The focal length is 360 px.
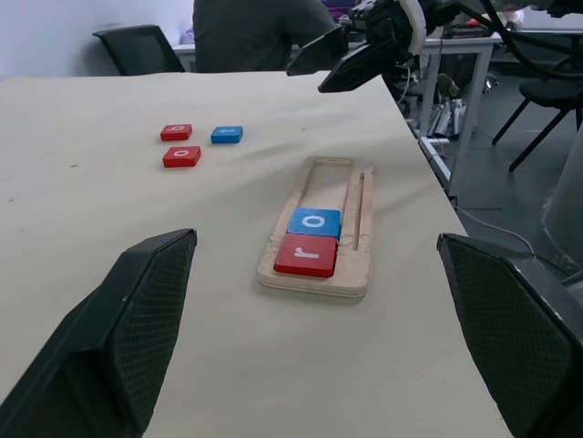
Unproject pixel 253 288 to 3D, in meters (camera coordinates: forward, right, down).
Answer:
(0.188, -0.019, 0.036)

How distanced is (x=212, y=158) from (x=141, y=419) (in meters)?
0.292

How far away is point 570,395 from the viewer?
57mm

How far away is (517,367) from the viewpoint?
0.068m

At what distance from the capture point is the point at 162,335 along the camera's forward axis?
0.076 metres

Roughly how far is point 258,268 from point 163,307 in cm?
11.5

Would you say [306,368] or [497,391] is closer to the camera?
[497,391]

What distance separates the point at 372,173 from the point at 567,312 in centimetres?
23.2

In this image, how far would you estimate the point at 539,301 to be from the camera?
0.206ft

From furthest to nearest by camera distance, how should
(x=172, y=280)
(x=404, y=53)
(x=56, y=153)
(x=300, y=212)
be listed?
1. (x=56, y=153)
2. (x=404, y=53)
3. (x=300, y=212)
4. (x=172, y=280)

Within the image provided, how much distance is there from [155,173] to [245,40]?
77.9 centimetres

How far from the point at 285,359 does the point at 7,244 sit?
0.206 meters

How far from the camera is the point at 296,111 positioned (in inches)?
17.69

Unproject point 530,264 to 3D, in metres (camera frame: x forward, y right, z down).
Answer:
(0.071, 0.049, 0.009)

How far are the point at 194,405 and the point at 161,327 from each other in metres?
0.068

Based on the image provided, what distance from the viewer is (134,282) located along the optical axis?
0.220 feet

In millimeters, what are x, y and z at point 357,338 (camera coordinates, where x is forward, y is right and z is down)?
(159, 30, 52)

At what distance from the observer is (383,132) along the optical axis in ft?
1.227

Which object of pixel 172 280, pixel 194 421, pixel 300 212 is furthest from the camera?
pixel 300 212

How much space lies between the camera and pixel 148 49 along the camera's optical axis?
41.01 inches

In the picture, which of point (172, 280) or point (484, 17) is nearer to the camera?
point (172, 280)

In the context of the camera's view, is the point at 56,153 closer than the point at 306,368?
No

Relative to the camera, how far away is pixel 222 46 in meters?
0.976
